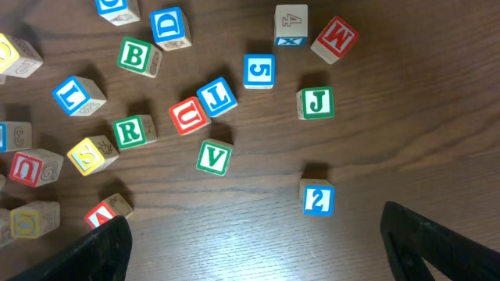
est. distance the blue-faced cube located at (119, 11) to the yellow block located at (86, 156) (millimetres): 149
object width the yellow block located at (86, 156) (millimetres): 29
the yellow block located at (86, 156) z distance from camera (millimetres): 258
